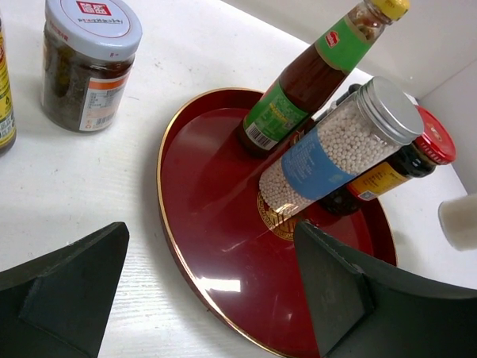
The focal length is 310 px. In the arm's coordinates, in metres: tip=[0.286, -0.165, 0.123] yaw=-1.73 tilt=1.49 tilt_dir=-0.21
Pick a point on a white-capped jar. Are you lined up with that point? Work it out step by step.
White-capped jar: pixel (92, 37)
Spot straight below the gripper: (139, 290)
Gap right in the image: about -0.080 m
Gap up in the image: about 0.120 m
Image right, in the arm's axes = (cos(yaw), sin(yaw)) = (cos(-1.73), sin(-1.73)) = (-0.159, -0.987)
Image up, in the arm's axes = (-sin(yaw), cos(yaw)) = (0.987, -0.159)
Move = gap right * image right + gap up * image up = -0.080 * (-0.159, -0.987) + 0.120 * (0.987, -0.159) = (0.131, 0.060) m
New position = tip + move = (0.286, -0.165) + (0.131, 0.060) = (0.417, -0.105) m
Distance to move = sqrt(0.131^2 + 0.060^2) = 0.144 m
Lined up (within 0.02 m)? 0.144 >= 0.02, so no
